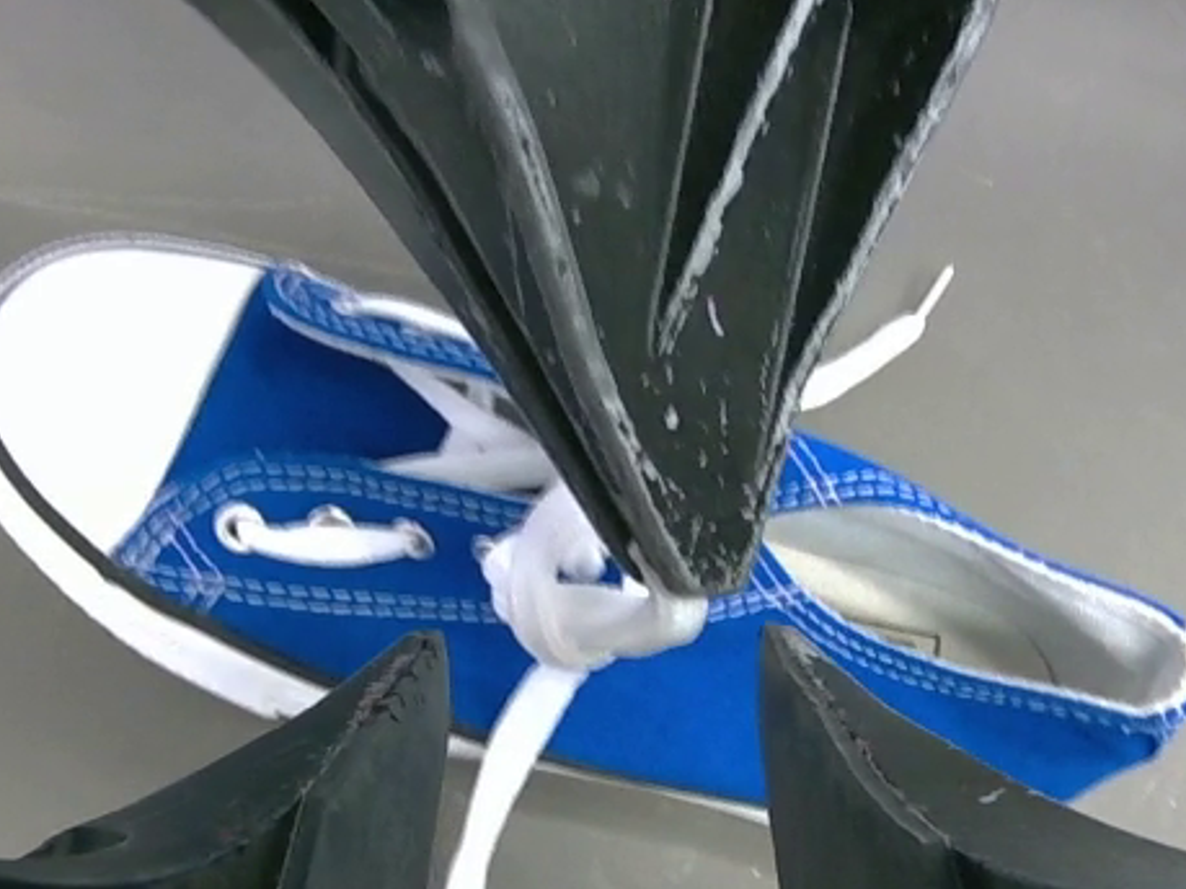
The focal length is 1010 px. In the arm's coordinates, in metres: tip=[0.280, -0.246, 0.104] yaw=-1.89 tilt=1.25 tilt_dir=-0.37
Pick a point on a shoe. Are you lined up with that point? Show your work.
Shoe: at (272, 469)
Going straight down, the gripper lands at: (593, 665)
Offset right in the picture ≈ -0.060 m
Offset up in the picture ≈ 0.045 m
Picture right, in the arm's axes = (cos(yaw), sin(yaw)) = (cos(-1.89), sin(-1.89)) = (-0.314, -0.949)
Picture up, in the arm's axes = (-sin(yaw), cos(yaw)) = (0.949, -0.314)
Move = offset right × picture right + offset up × picture up = -0.060 × (-0.314, -0.949) + 0.045 × (0.949, -0.314) = (0.062, 0.043) m
Target = tip + move = (0.280, -0.246) + (0.062, 0.043) = (0.342, -0.203) m
Length of the move = √(0.062² + 0.043²) = 0.075 m
Lined up (within 0.02 m)? 0.075 ≥ 0.02, so no
